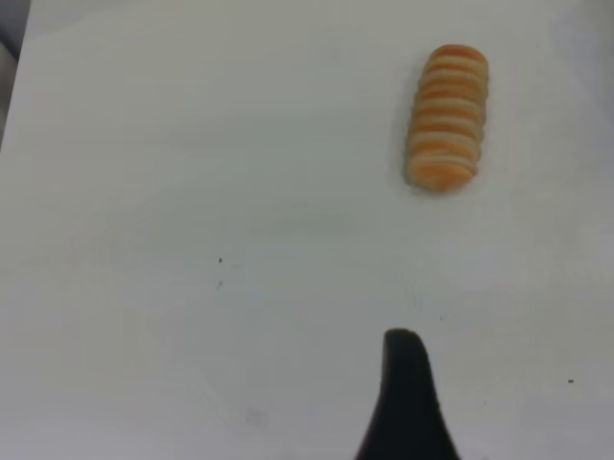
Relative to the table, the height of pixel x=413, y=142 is 2.6 cm.
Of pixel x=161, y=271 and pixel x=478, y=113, pixel x=478, y=113 is higher.
